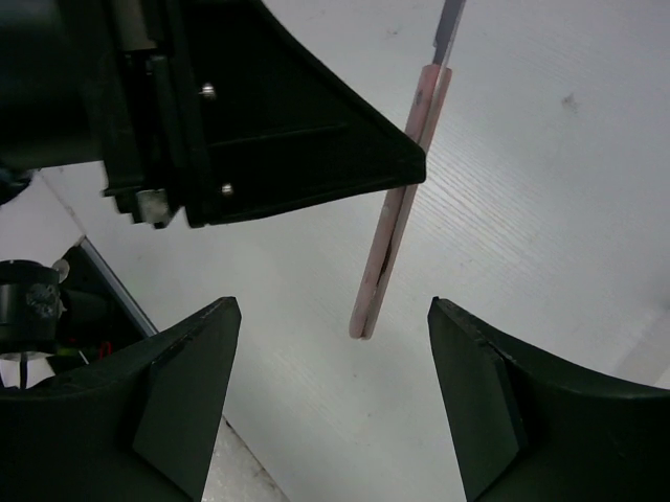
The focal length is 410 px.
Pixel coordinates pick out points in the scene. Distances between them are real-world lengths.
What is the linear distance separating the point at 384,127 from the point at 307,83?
0.030m

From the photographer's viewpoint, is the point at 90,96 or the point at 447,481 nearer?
the point at 90,96

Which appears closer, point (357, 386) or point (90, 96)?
point (90, 96)

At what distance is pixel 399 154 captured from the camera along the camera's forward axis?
14.7 centimetres

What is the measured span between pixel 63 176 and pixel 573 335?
24.15 inches

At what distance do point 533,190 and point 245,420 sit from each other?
34.0 cm

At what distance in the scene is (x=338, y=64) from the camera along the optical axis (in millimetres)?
454

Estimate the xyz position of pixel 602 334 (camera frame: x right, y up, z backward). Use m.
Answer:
(0.214, -0.067, -0.323)

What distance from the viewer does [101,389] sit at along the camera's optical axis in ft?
0.222

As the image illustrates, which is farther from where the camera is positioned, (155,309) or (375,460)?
(155,309)

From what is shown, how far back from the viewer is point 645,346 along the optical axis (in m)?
0.312

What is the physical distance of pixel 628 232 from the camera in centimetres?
33.4

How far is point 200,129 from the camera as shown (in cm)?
11.6

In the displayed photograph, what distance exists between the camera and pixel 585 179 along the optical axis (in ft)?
1.156

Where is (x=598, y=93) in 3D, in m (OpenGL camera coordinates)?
(0.240, 0.140, -0.366)

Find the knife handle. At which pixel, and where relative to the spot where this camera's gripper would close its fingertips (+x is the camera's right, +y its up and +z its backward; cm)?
(389,230), offset (2.4, 2.8, -2.1)

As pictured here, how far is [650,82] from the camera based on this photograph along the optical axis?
1.165 feet

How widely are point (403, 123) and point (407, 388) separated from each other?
0.254m
